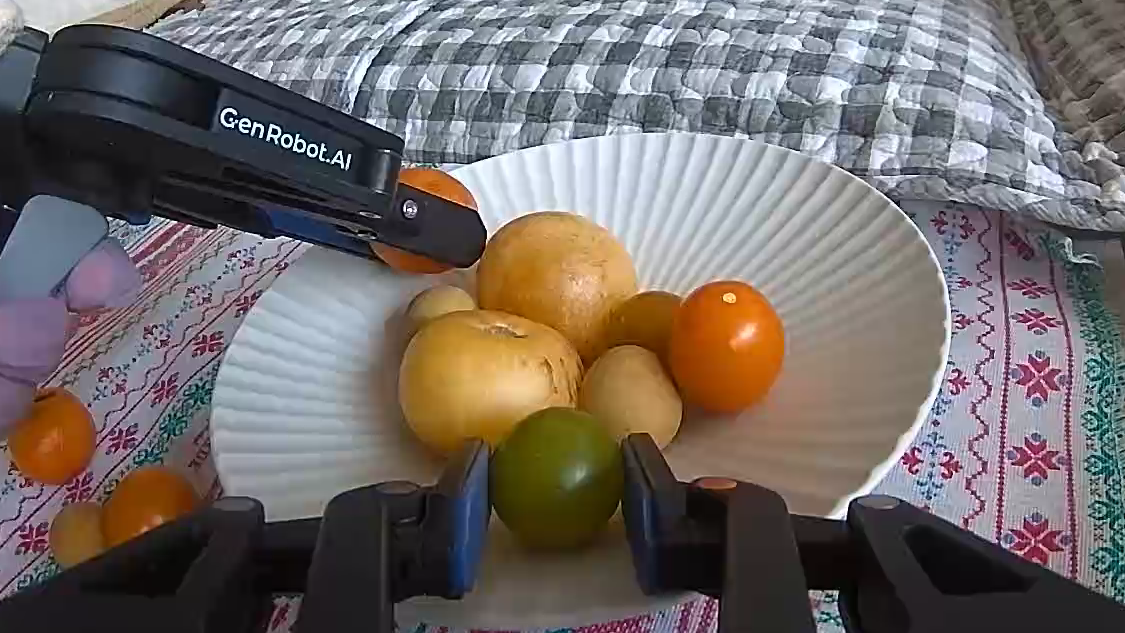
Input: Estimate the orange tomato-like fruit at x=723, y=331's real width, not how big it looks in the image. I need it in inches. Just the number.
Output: 1.1
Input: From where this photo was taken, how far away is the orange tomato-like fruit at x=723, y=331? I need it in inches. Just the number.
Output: 7.0
